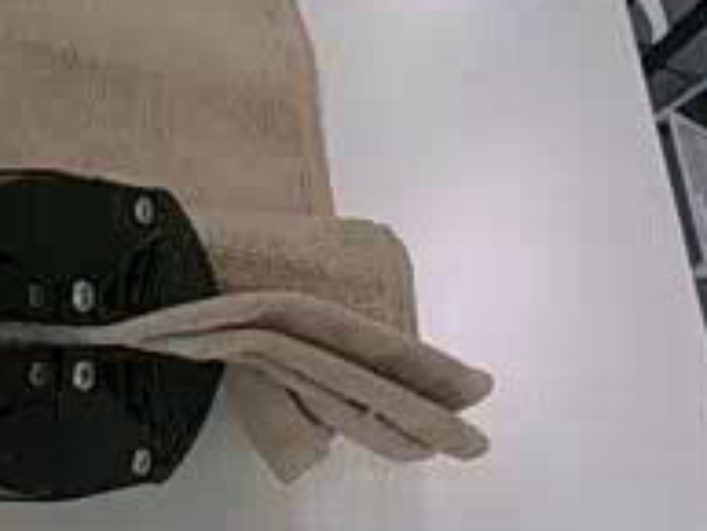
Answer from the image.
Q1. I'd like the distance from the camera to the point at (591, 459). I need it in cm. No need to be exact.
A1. 31

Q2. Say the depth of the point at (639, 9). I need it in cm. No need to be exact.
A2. 256

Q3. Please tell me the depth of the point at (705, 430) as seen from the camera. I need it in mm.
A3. 355

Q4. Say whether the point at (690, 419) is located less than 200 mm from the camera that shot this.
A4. No.

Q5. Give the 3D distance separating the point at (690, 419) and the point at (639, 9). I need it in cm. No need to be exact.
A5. 251

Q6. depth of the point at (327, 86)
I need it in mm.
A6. 359

